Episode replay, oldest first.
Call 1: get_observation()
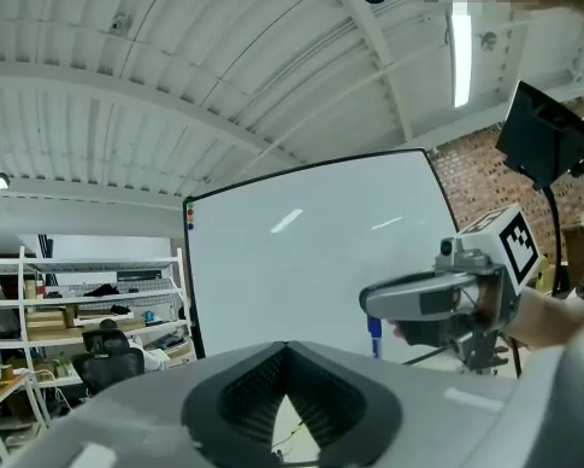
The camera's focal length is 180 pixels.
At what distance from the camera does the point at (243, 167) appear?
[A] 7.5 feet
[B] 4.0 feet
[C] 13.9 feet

[A] 7.5 feet

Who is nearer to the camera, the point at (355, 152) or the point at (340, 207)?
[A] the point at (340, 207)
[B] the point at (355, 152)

[A] the point at (340, 207)

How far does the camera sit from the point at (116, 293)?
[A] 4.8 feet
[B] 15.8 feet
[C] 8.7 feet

[A] 4.8 feet

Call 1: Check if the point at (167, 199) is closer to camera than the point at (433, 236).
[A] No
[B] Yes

[A] No

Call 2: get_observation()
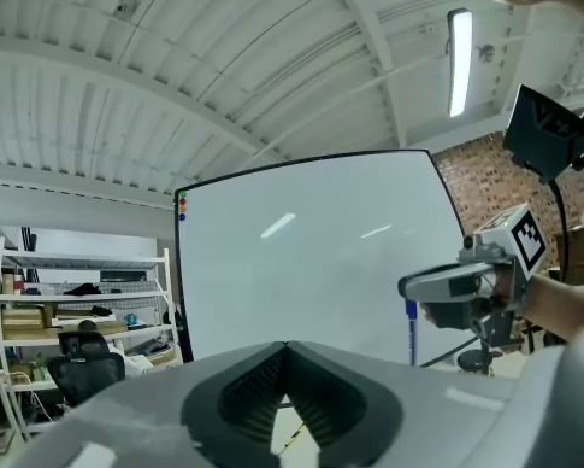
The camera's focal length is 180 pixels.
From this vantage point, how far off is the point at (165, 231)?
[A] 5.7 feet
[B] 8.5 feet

[B] 8.5 feet

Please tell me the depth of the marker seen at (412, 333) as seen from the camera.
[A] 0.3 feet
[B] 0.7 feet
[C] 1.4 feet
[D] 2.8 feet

[B] 0.7 feet

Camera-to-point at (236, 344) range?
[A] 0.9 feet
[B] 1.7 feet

[B] 1.7 feet

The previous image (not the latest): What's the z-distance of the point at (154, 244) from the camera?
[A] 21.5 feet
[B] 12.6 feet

[B] 12.6 feet

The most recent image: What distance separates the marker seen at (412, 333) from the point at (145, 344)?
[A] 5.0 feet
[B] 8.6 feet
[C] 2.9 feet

[B] 8.6 feet

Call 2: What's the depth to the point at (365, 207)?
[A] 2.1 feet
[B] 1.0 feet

[A] 2.1 feet

